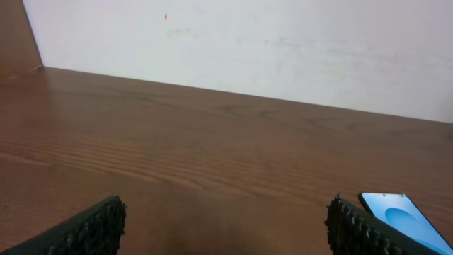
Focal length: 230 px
Operator: The phone, relative to the gripper: left side or right side?
Robot: right
Operator: What forward distance along the tool axis separates the fingertips from the phone, in centimeters? Leave out the unit.
Robot: 16.5
